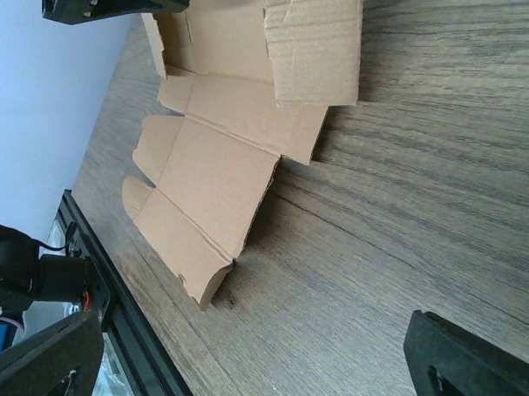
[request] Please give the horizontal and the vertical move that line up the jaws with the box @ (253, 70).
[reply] Left: 0.0 in, then up: 2.2 in.
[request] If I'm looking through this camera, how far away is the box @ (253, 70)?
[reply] Around 12.0 in.
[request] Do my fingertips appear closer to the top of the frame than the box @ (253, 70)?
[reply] No.
